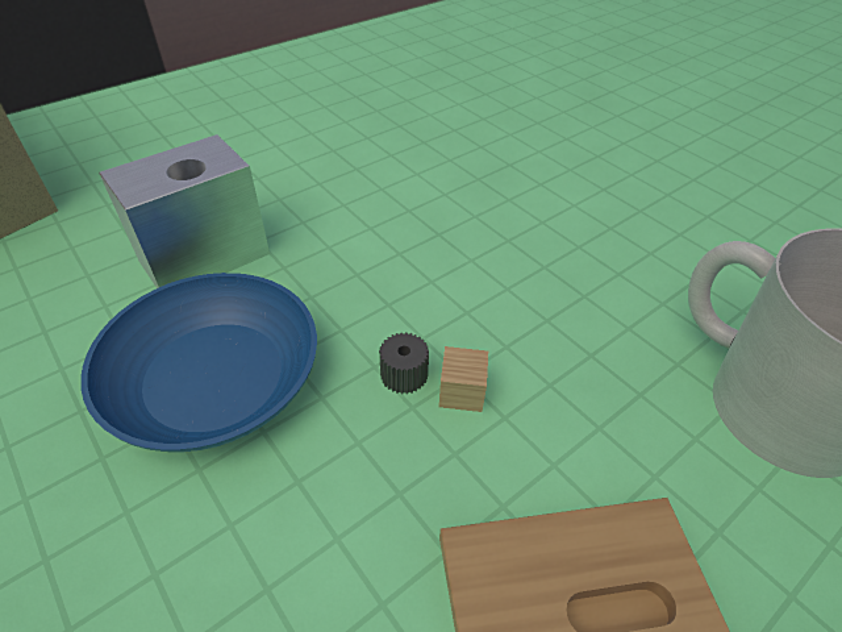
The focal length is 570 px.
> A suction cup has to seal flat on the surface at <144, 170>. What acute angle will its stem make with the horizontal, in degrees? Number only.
90
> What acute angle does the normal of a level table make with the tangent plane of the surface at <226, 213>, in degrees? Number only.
0
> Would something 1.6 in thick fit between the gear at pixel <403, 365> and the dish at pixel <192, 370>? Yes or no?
no
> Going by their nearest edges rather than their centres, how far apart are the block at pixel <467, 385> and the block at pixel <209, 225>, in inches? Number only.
5.2
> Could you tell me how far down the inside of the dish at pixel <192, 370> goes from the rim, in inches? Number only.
0.7
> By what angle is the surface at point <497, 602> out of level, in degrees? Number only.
0
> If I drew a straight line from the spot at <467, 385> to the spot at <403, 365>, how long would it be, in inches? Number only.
1.2
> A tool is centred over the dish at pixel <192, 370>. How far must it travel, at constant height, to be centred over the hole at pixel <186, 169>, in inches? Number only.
3.5
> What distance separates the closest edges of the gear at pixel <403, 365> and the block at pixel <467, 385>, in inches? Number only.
0.3
